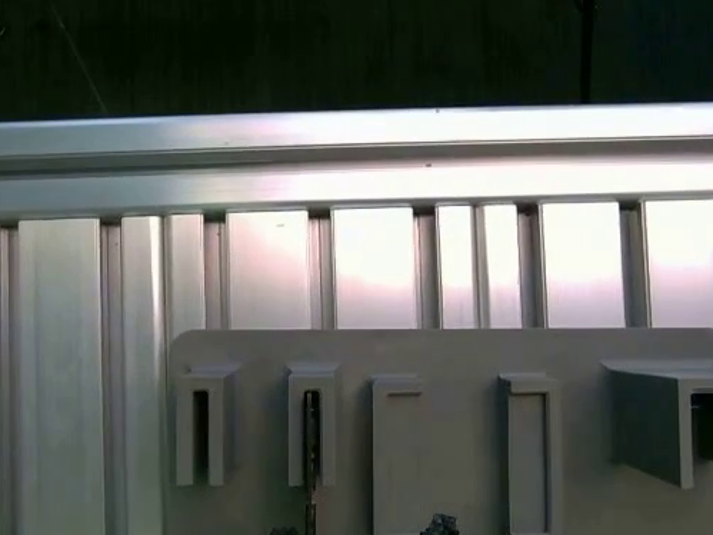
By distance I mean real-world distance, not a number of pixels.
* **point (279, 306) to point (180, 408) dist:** 5.3 centimeters.
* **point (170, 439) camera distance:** 20.0 centimeters.
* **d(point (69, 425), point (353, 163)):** 14.4 centimeters.
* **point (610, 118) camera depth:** 22.7 centimeters.
